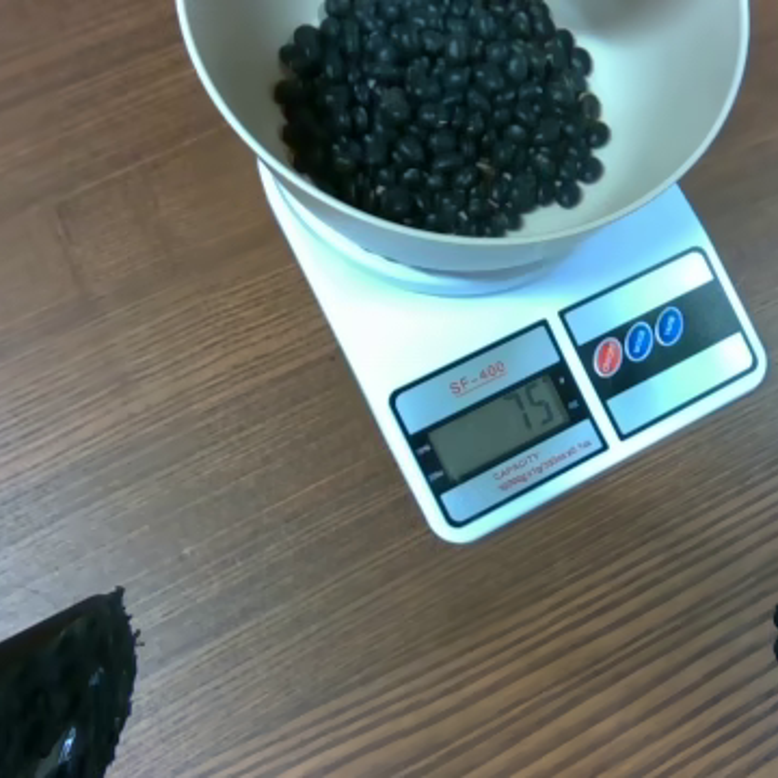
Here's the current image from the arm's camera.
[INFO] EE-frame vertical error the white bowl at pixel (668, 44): Up by 2.9 in
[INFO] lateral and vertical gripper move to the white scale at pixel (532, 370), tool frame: Right by 0.9 in / down by 1.5 in
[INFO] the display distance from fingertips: 6.5 in
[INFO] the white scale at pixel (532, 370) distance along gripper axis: 6.8 in
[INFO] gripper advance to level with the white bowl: 7.9 in
